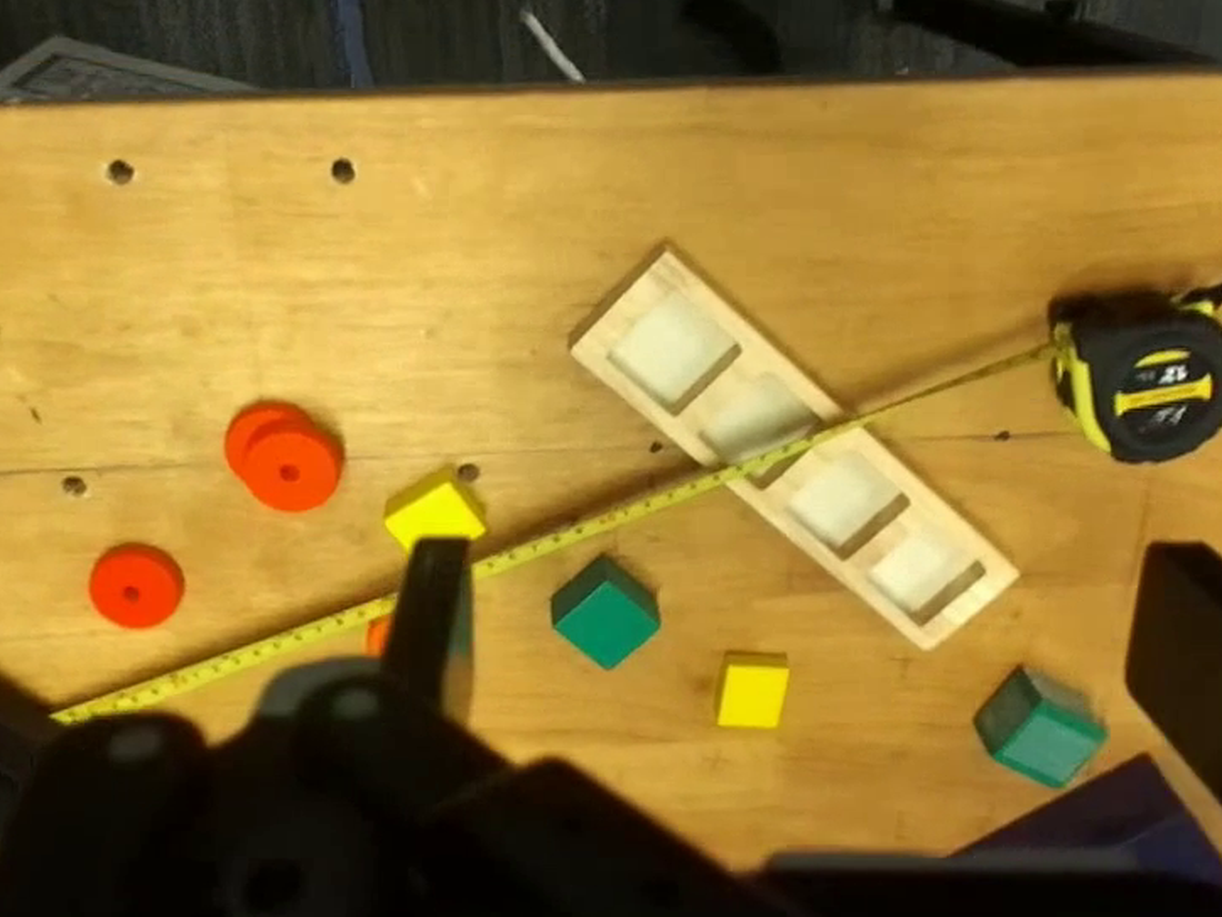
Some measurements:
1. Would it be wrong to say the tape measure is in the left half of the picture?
Yes.
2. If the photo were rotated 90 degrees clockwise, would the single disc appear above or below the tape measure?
Above.
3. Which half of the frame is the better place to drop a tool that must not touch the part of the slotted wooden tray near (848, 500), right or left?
Left.
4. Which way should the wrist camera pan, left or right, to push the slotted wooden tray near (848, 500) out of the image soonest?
Left.
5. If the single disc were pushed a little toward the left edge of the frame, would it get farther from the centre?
Yes.
